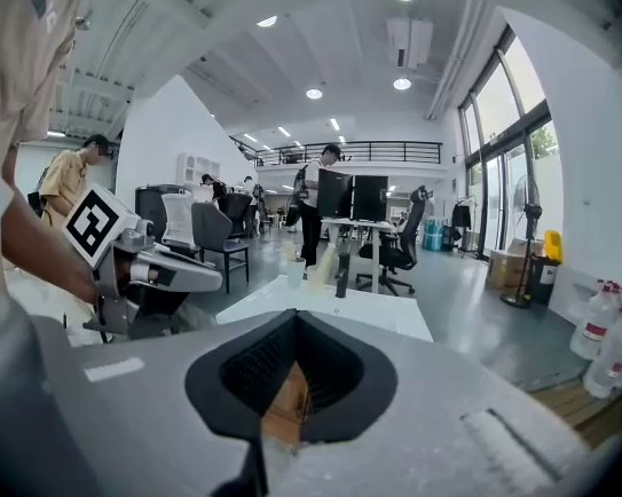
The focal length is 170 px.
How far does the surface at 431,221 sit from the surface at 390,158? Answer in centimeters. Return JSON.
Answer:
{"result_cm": 253.2}
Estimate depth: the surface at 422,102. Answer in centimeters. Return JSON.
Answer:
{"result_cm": 408.0}
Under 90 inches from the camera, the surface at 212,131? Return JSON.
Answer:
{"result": false}
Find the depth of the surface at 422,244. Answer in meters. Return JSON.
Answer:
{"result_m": 4.564}
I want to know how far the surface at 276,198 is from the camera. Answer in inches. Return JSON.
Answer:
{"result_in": 272.1}
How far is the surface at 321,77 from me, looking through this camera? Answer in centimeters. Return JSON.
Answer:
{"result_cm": 403.0}
